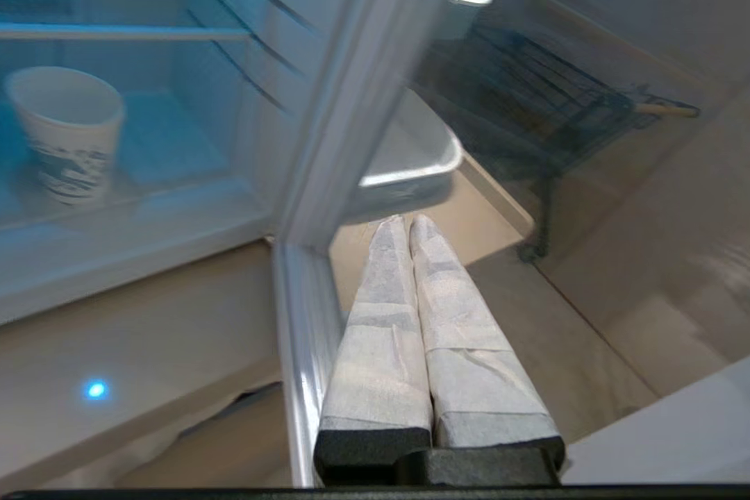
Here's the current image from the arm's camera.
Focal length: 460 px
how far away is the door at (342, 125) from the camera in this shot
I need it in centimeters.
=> 37.8
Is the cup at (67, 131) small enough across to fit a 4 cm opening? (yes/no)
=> no
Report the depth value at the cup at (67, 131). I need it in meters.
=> 0.363
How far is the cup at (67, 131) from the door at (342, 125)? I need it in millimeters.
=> 221
